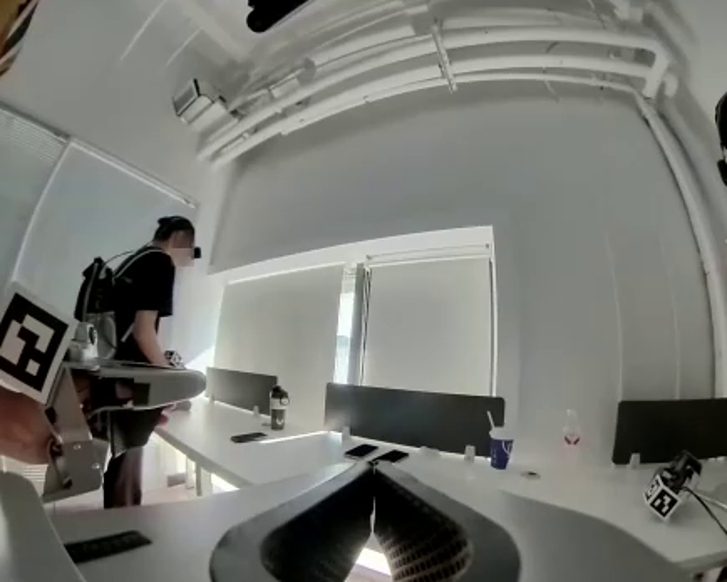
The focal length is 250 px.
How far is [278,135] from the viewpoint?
2.272 m

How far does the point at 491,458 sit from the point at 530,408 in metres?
0.289

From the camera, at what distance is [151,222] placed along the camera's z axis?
1.635 m

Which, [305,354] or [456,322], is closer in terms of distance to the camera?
[456,322]

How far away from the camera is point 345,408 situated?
1073 mm

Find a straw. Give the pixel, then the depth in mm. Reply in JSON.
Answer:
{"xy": [491, 423], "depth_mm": 774}

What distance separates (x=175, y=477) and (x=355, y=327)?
1.921 m

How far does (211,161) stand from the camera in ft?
6.922

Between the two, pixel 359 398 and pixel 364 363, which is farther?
pixel 364 363

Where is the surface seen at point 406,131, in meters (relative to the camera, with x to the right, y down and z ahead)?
(0.270, -1.068, 1.573)

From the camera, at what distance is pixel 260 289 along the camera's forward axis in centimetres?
187.1

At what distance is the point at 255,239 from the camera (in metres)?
1.869

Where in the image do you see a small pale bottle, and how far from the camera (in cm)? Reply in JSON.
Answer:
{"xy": [572, 436], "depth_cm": 58.6}

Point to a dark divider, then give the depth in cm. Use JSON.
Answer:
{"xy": [411, 415], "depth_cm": 93.3}

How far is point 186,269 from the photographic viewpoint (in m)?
1.877

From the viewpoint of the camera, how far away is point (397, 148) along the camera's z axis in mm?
1548

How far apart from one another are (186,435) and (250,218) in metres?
1.663

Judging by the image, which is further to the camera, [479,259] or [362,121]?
[362,121]

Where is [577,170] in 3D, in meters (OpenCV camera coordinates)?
(1.082, -0.670, 1.031)

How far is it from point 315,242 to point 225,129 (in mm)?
1406
